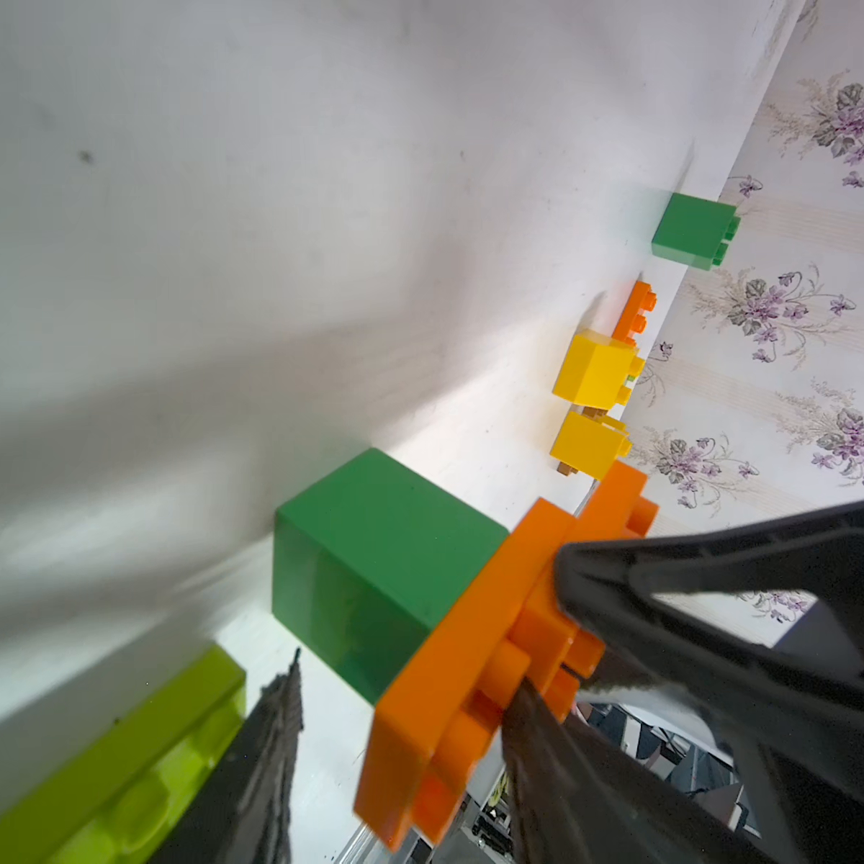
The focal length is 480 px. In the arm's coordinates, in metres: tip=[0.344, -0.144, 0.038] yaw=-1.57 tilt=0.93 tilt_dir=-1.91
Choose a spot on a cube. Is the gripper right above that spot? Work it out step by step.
Cube: pixel (376, 560)
Where the gripper would land: (335, 640)
Gap right in the image ≈ 0.011 m
Gap up in the image ≈ 0.017 m
Image right, in the arm's axes = (cos(yaw), sin(yaw)) = (cos(-1.57), sin(-1.57)) = (0.001, -1.000)
Image up, in the arm's axes = (-sin(yaw), cos(yaw)) = (1.000, 0.001)
Move = gap right × image right + gap up × image up = 0.011 × (0.001, -1.000) + 0.017 × (1.000, 0.001) = (0.017, -0.011) m
Target = tip + move = (0.344, -0.144) + (0.017, -0.011) = (0.361, -0.155) m
Length of the move = √(0.017² + (-0.011)²) = 0.02025 m
Lined up (within 0.02 m)? 0.02025 ≥ 0.02, so no
